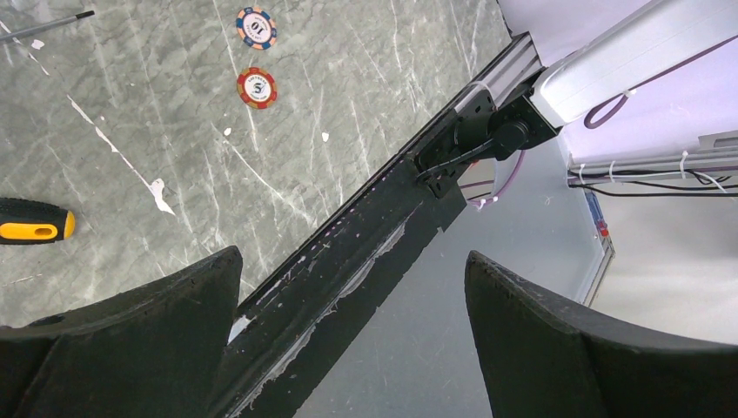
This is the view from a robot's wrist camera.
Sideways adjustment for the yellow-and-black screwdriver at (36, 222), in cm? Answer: 21.4 centimetres to the left
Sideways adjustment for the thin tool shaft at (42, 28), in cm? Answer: 23.2 centimetres to the left
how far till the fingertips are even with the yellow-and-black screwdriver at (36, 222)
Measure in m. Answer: around 0.067 metres
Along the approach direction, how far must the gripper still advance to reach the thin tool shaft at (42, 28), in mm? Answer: around 190 millimetres
